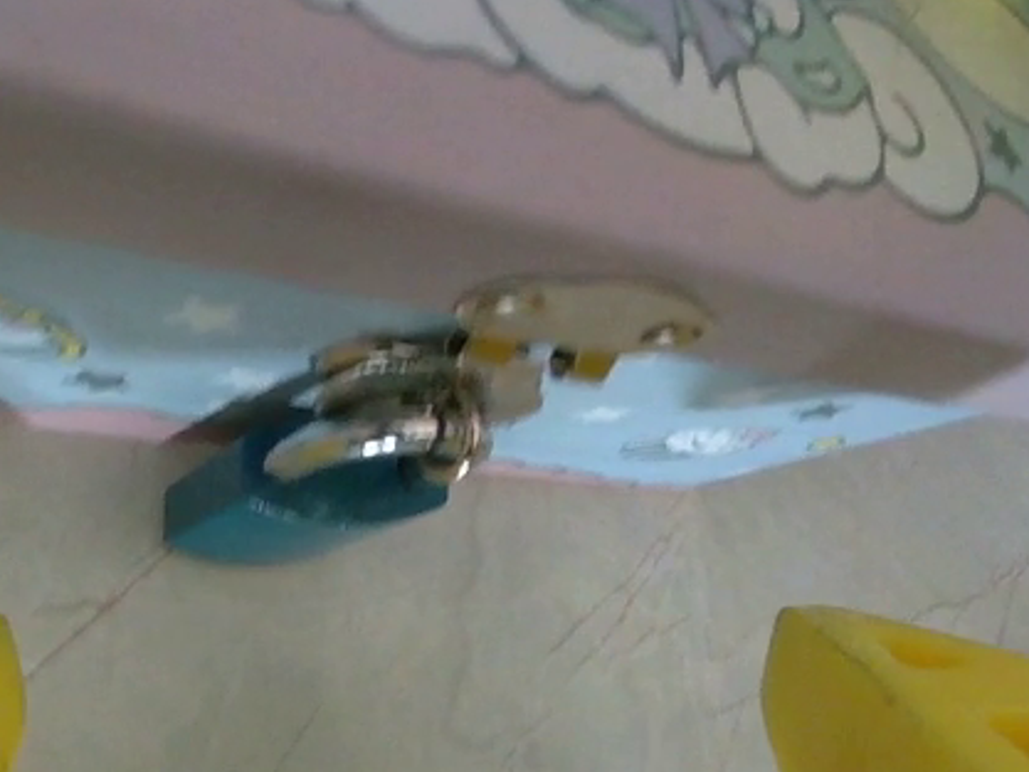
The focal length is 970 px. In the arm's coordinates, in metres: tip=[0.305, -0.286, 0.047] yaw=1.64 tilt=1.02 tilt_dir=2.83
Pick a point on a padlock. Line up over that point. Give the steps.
Padlock: pixel (312, 492)
Going straight down, the gripper lands at: (263, 684)
Error right in the image ≈ -0.008 m, ignoring height (the point only appears right of the landing spot because of the viewpoint)
Error up in the image ≈ 0.017 m
Image right, in the arm's axes = (cos(yaw), sin(yaw)) = (cos(1.64), sin(1.64)) = (-0.069, 0.998)
Image up, in the arm's axes = (-sin(yaw), cos(yaw)) = (-0.998, -0.069)
Move = error right × image right + error up × image up = -0.008 × (-0.069, 0.998) + 0.017 × (-0.998, -0.069) = (-0.016, -0.009) m
Target = tip + move = (0.305, -0.286) + (-0.016, -0.009) = (0.289, -0.295) m
Distance to move = √((-0.016)² + (-0.009)²) = 0.018 m
Lined up before the move (within 0.02 m)? 0.018 < 0.02, so yes
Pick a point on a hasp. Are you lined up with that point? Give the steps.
Hasp: pixel (576, 314)
Going straight down, the gripper lands at: (263, 684)
Error right in the image ≈ -0.006 m, ignoring height (the point only appears right of the landing spot because of the viewpoint)
Error up in the image ≈ 0.021 m
Image right, in the arm's axes = (cos(yaw), sin(yaw)) = (cos(1.64), sin(1.64)) = (-0.069, 0.998)
Image up, in the arm's axes = (-sin(yaw), cos(yaw)) = (-0.998, -0.069)
Move = error right × image right + error up × image up = -0.006 × (-0.069, 0.998) + 0.021 × (-0.998, -0.069) = (-0.021, -0.007) m
Target = tip + move = (0.305, -0.286) + (-0.021, -0.007) = (0.284, -0.293) m
Distance to move = √((-0.021)² + (-0.007)²) = 0.022 m
Lined up (within 0.02 m)? 0.022 ≥ 0.02, so no
